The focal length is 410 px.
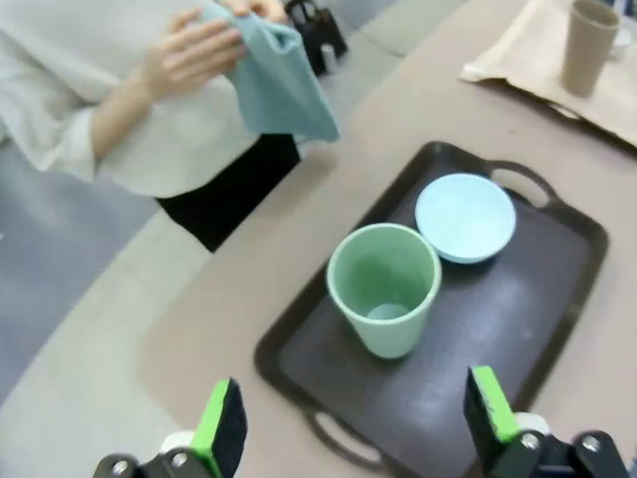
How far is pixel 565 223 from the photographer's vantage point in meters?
0.467

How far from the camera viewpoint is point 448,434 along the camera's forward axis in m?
0.383

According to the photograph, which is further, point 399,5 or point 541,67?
point 399,5

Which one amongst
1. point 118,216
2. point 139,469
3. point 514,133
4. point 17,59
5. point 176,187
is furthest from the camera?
point 118,216

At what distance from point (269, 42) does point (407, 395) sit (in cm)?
39.7

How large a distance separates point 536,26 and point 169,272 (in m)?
1.518

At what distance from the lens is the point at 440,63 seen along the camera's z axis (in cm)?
66.4

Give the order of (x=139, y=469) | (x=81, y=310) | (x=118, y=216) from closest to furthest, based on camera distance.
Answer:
1. (x=139, y=469)
2. (x=81, y=310)
3. (x=118, y=216)

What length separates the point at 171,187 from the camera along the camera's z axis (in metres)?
0.648

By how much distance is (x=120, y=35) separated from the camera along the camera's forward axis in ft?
1.460

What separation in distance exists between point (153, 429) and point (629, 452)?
4.689 ft

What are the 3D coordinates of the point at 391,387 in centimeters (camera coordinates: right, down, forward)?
(7.8, 16.0, 41.9)

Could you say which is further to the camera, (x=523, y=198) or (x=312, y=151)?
(x=312, y=151)

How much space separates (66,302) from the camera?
1.623 m

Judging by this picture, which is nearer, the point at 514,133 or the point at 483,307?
the point at 483,307

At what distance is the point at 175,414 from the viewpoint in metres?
0.448

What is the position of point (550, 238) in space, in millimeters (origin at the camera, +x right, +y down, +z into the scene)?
(293, -2, 466)

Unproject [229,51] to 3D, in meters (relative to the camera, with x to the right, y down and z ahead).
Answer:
(-0.099, -0.207, 0.417)

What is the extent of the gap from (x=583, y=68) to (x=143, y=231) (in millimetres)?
1738

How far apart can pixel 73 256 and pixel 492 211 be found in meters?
1.895

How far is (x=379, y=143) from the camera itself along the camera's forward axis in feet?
1.952

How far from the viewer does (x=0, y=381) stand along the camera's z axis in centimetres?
149.6

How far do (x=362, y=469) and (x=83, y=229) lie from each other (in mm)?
1891
